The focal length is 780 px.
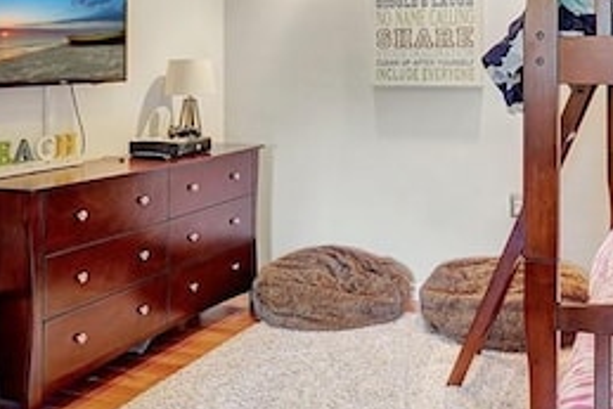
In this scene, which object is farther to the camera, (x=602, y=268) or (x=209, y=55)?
(x=209, y=55)

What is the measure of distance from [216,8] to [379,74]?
1066 mm

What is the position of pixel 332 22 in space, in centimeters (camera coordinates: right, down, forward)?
(15, -100, 425)

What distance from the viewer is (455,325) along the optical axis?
3.52 m

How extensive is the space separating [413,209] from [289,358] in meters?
1.15

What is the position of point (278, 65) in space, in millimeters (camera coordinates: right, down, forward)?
(-147, -794, 4439)

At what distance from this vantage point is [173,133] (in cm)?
411

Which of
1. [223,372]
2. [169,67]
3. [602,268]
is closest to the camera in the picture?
[602,268]

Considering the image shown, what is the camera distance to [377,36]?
4092 mm

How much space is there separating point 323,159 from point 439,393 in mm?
1759

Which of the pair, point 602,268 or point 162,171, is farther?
point 162,171

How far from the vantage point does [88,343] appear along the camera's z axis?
10.2 ft

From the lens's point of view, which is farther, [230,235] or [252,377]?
[230,235]

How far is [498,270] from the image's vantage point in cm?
275

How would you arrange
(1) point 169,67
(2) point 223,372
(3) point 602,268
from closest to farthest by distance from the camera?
(3) point 602,268 → (2) point 223,372 → (1) point 169,67

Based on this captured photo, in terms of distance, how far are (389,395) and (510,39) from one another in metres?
1.63

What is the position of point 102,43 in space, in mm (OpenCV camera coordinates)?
(-882, -720, 3595)

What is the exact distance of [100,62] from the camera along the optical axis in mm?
3589

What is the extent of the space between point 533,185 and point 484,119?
2.60m

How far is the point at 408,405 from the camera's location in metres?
2.89

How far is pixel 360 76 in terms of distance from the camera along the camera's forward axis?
13.8 feet

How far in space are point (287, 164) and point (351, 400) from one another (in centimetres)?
182

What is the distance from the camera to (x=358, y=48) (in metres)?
4.19
